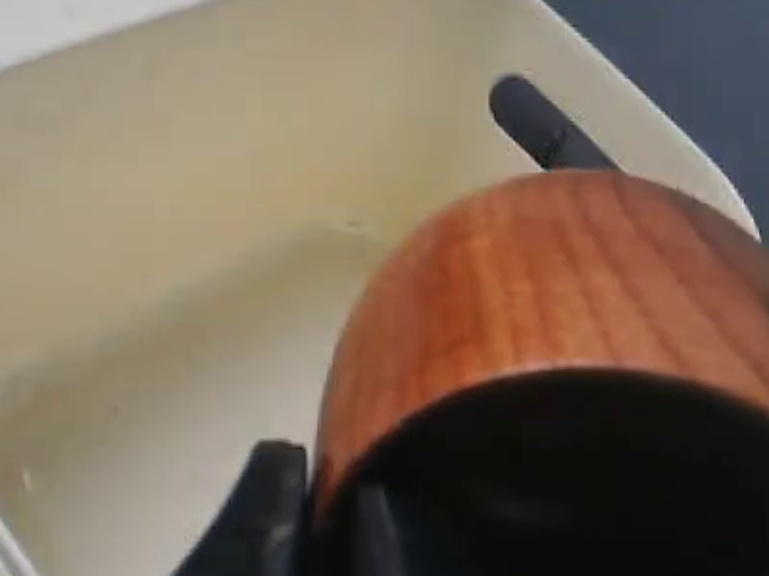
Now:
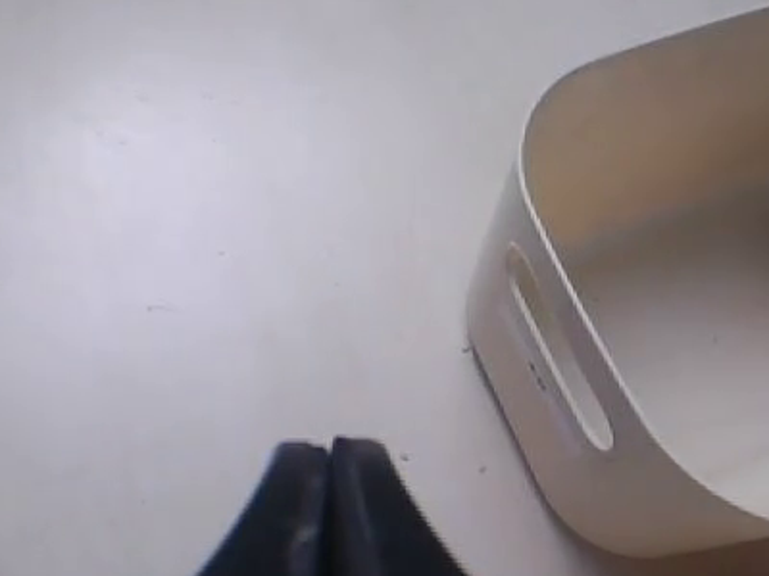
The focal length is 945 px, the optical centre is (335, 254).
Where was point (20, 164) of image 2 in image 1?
out of view
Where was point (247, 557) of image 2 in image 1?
on the gripper
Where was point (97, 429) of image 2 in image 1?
out of view
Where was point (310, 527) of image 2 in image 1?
on the gripper
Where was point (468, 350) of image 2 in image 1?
out of view
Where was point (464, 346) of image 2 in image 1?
out of view
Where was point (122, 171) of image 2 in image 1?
out of view
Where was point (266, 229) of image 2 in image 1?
out of view
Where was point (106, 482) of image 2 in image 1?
out of view
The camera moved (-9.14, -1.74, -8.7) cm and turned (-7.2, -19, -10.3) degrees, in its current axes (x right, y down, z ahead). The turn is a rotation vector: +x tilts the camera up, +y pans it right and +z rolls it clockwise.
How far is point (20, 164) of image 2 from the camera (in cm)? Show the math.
In image 1: out of view, so can't triangulate
Depth ≈ 47.0 cm
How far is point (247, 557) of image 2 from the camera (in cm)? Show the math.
In image 1: it moves with the camera, so can't triangulate
Depth ≈ 8.7 cm
